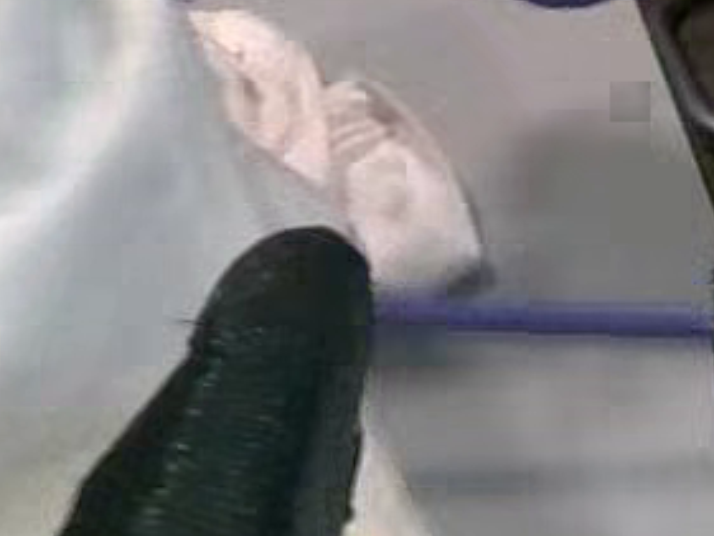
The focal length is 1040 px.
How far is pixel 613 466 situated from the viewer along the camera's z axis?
0.254 meters

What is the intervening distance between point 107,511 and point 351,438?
2.3 cm

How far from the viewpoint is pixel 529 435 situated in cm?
26.6

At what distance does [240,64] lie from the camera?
1.320 feet

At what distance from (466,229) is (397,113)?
0.072 meters

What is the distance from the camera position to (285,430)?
0.226 feet

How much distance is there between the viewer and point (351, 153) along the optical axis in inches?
13.93

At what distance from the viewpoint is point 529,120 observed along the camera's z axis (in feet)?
1.161

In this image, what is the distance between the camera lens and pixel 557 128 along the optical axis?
348mm

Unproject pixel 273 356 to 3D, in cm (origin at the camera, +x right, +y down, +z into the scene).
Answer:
(-0.6, 0.6, 7.5)

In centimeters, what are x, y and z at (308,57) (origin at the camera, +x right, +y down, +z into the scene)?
(-1.9, -8.4, 40.6)

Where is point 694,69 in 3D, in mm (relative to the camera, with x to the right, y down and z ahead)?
(278, -163, 815)

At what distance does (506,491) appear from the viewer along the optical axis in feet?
0.842

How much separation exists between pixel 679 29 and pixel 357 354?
33.23 inches

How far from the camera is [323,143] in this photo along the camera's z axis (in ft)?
1.172
